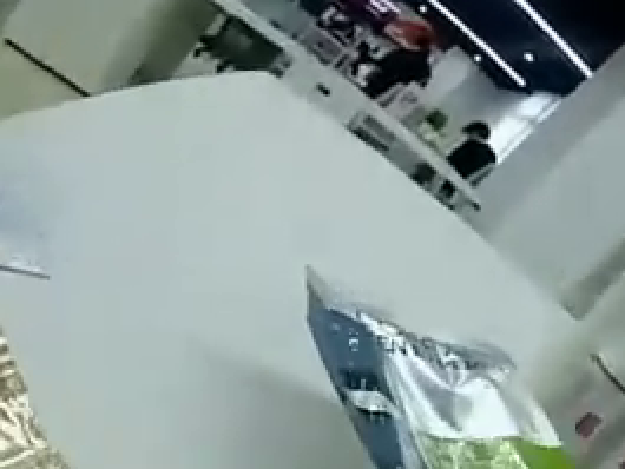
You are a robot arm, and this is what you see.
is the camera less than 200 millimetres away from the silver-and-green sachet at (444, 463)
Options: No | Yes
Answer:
Yes
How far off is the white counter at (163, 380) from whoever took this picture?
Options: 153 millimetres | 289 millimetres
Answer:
153 millimetres
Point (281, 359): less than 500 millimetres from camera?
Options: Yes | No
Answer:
Yes
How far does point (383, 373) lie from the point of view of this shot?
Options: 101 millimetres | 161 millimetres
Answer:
161 millimetres
